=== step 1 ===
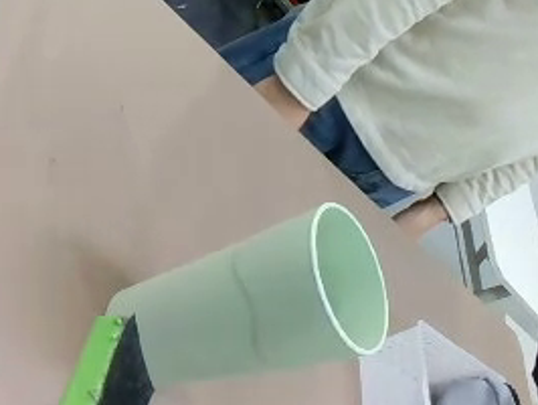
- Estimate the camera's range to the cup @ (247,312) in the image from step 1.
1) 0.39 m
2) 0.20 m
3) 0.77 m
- 1)
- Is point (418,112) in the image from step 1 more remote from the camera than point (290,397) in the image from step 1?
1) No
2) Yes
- 2)
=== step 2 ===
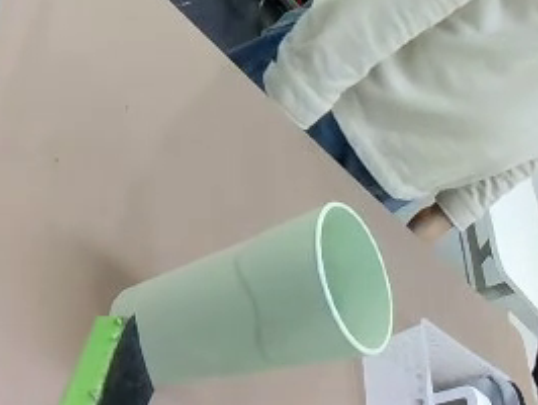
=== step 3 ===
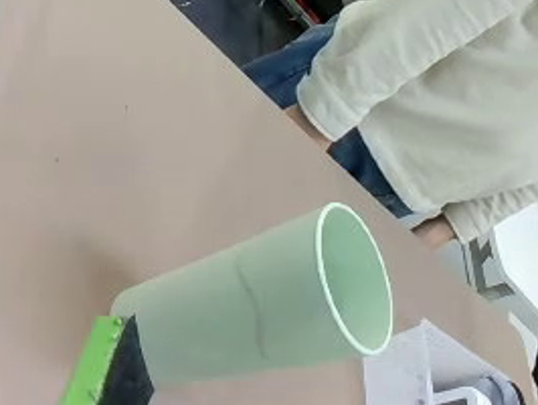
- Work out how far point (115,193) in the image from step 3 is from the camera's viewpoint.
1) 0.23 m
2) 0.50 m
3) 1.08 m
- 2)
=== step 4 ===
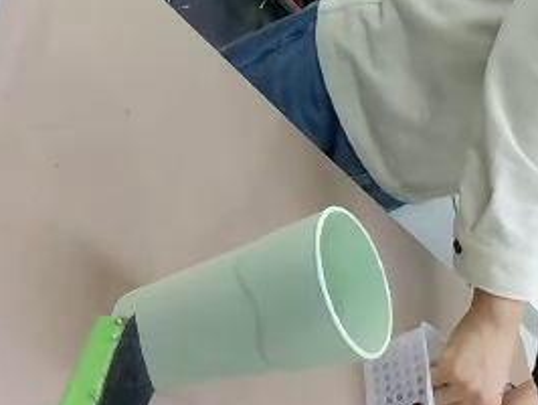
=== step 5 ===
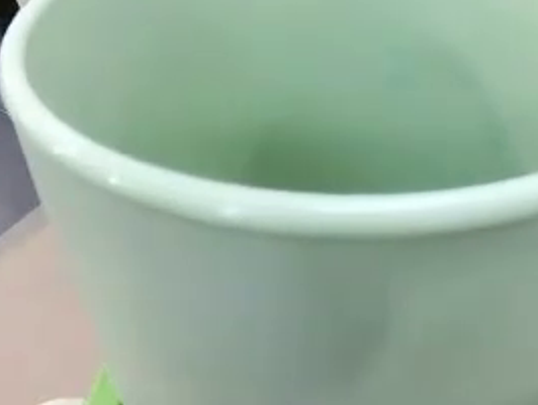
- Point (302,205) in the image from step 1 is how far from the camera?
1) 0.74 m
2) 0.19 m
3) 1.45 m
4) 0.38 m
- 1)
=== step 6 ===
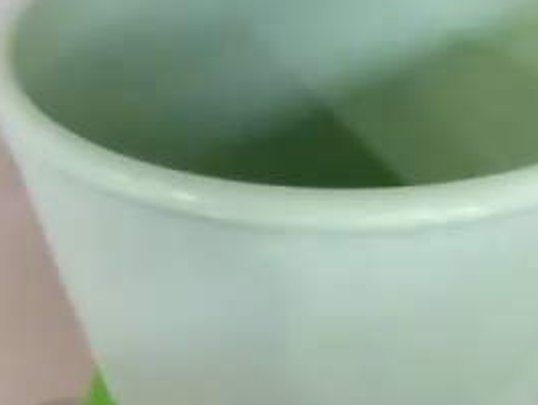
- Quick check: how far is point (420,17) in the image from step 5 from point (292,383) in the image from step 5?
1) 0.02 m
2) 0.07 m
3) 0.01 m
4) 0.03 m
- 2)
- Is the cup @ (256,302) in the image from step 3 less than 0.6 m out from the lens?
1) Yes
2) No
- 1)
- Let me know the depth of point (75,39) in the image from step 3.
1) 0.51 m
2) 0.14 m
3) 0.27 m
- 1)
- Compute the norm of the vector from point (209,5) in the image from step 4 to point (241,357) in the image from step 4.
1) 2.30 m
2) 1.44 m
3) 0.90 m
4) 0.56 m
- 1)
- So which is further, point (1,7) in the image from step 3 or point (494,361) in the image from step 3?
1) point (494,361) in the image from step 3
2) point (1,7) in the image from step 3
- 1)
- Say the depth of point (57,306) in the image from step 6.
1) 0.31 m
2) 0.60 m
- 1)
